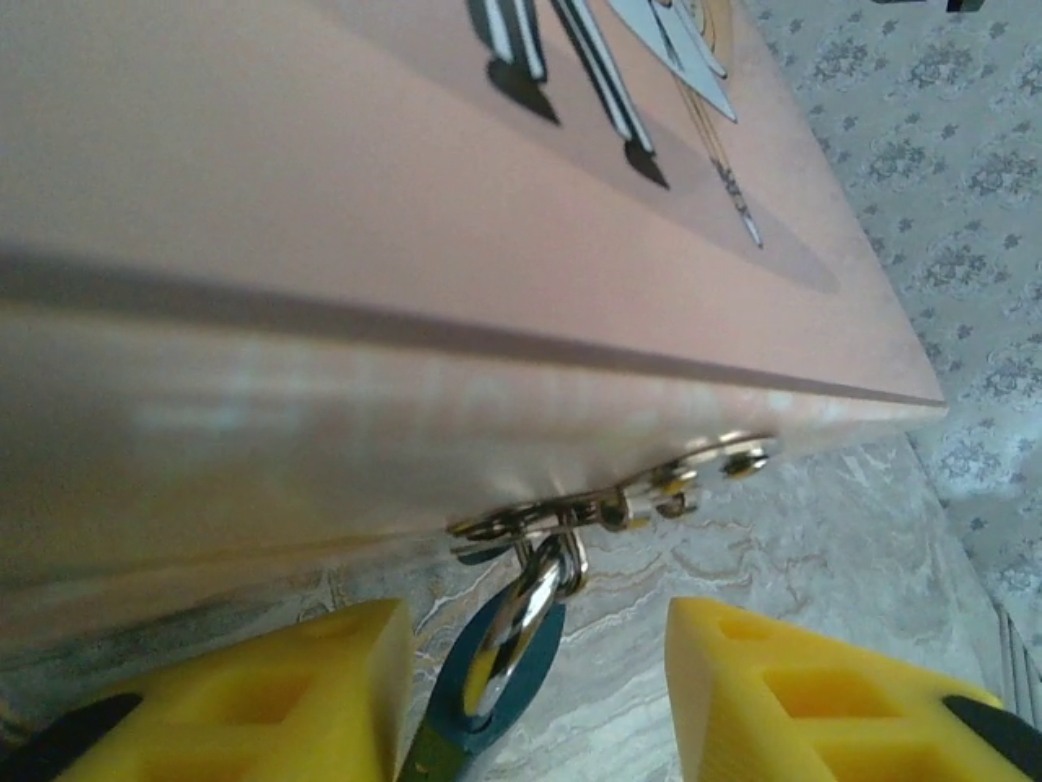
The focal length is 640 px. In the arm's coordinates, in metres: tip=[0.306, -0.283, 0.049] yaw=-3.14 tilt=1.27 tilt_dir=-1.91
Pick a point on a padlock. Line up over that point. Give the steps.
Padlock: pixel (490, 693)
Spot straight below the gripper: (537, 632)
Offset right in the image: about -0.004 m
Offset up in the image: about -0.008 m
Image right, in the arm's axes = (cos(yaw), sin(yaw)) = (cos(-3.14), sin(-3.14)) = (-1.000, -0.002)
Image up, in the arm's axes = (-sin(yaw), cos(yaw)) = (0.002, -1.000)
Move = offset right * image right + offset up * image up = -0.004 * (-1.000, -0.002) + (-0.008) * (0.002, -1.000) = (0.004, 0.008) m
Target = tip + move = (0.306, -0.283) + (0.004, 0.008) = (0.310, -0.275) m
Distance to move = sqrt(0.004^2 + 0.008^2) = 0.009 m
Lined up before the move (within 0.02 m)? 0.009 < 0.02, so yes
